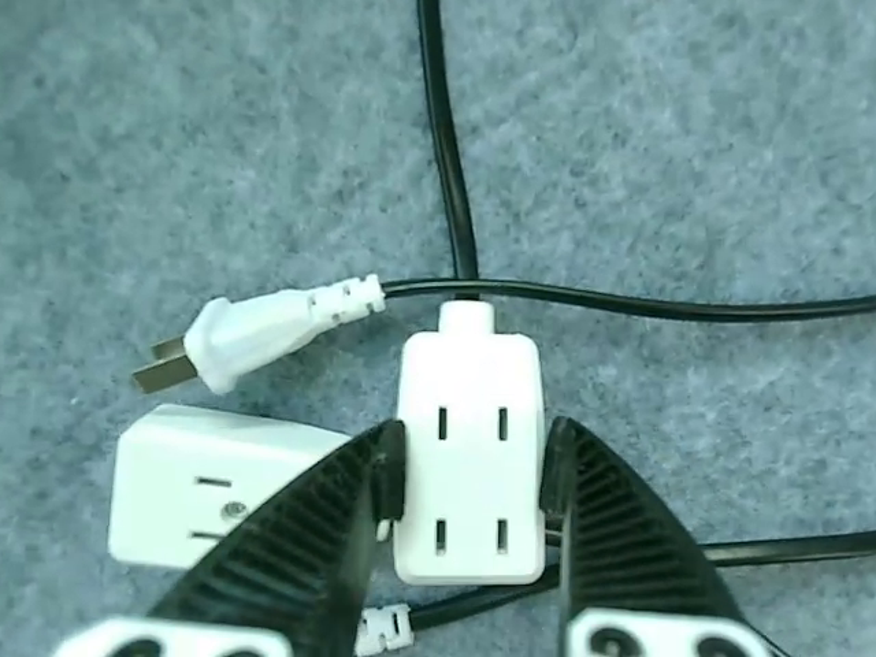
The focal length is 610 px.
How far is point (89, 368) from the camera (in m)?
0.147
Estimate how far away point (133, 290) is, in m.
0.144
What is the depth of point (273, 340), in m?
0.131
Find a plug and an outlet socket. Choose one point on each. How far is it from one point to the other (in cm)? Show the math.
Plug: pixel (253, 337), depth ≈ 13.1 cm
Outlet socket: pixel (468, 389), depth ≈ 12.2 cm
Gap across the image ≈ 4.7 cm
Depth gap = 13.1 − 12.2 = 0.9 cm
Total distance = √(gap across the image² + depth gap²) = √(4.7² + 0.9²) = 4.8 cm
